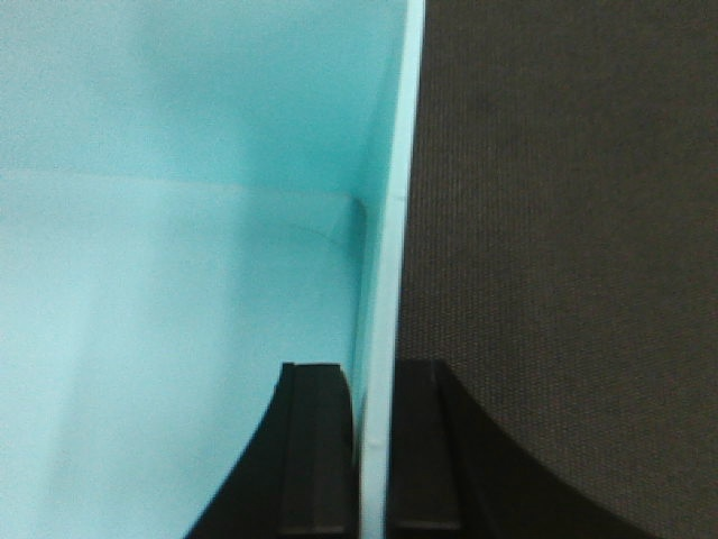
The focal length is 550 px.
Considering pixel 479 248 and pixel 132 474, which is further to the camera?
pixel 479 248

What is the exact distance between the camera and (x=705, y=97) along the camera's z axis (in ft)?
0.897

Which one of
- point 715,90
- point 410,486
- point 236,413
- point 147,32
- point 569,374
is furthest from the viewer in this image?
point 715,90

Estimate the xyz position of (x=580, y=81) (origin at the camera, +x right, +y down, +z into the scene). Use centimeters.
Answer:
(11.0, -8.5, 27.7)

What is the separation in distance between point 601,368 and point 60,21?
0.230 m

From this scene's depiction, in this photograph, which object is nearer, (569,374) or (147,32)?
(147,32)

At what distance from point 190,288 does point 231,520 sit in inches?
5.64

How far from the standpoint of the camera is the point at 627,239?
0.820 feet

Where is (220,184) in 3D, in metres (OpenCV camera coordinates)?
(-0.055, -0.027, 0.221)

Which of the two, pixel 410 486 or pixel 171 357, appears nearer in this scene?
pixel 410 486

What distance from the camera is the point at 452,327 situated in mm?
232

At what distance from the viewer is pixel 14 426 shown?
0.191 meters

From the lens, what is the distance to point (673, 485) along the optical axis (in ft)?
0.707

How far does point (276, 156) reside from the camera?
208 mm

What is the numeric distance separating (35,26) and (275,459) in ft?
0.504

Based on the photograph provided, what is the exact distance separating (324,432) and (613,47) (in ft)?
0.885

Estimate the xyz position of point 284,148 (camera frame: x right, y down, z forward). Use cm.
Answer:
(-2.8, -3.8, 20.5)

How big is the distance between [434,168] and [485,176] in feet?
0.077

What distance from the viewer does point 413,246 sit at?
0.244 metres

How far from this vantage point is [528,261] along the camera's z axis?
0.241 meters

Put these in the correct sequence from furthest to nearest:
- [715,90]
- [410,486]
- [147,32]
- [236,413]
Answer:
1. [715,90]
2. [236,413]
3. [147,32]
4. [410,486]

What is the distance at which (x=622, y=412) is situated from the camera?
0.732 ft

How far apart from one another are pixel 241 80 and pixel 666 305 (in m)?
0.198
